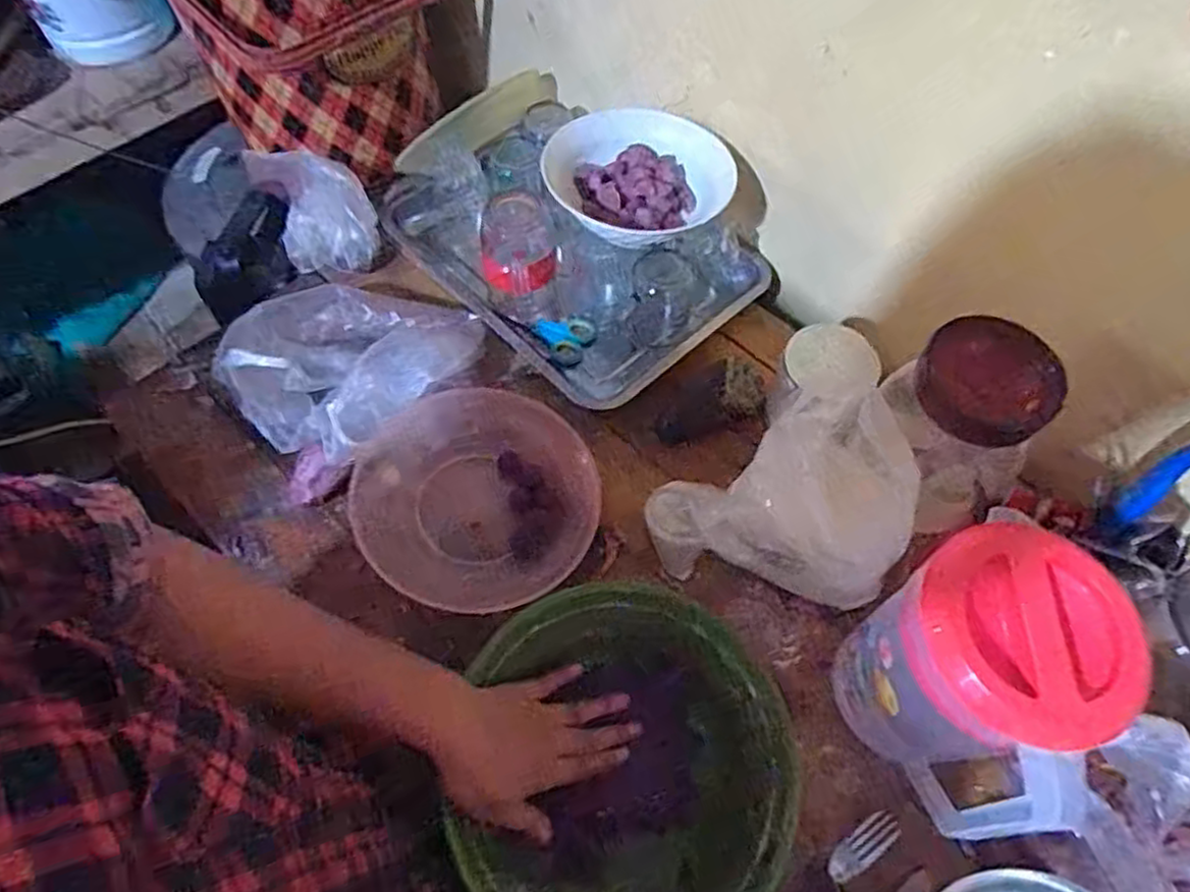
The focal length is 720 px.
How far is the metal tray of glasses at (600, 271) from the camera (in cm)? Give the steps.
Edges: (406, 155), (643, 392)
Physical size ≈ 37.6 cm
Apparent size = sqrt((643 - 406)^2 + (392 - 155)^2) = 335 px
Depth = focal length * physical size / apparent size = 720 * 37.6 / 335 = 80.8 cm
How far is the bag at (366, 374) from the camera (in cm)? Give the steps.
Edges: (213, 360), (480, 360)
Physical size ≈ 26.2 cm
Apparent size = 480 - 213 = 267 px
Depth = focal length * physical size / apparent size = 720 * 26.2 / 267 = 70.7 cm
